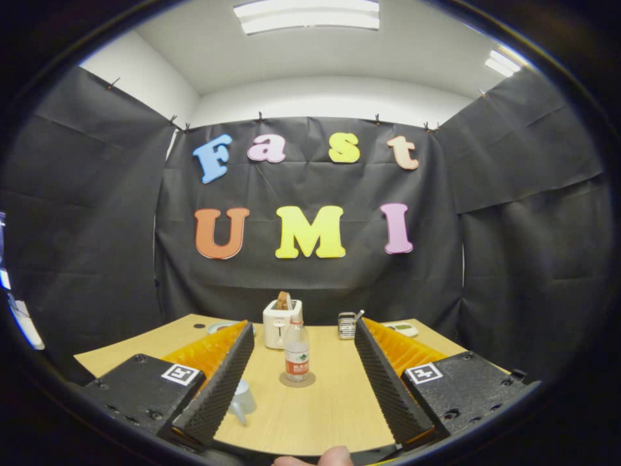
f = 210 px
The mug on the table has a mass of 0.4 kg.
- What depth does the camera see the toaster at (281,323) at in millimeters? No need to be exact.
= 652
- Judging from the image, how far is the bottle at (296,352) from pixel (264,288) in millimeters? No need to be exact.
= 613
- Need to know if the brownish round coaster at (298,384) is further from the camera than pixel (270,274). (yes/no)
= No.
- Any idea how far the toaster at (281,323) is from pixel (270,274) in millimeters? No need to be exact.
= 408
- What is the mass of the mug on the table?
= The mug has a mass of 0.4 kg.
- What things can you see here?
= There is a bottle, a toaster with bread in it, a mug, a wooden table, dark curtains, colourful letters and a gripper with two jaws.
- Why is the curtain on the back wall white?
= It's black, not white.
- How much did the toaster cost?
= The photo doesn't show what the toaster cost, so I can't tell.
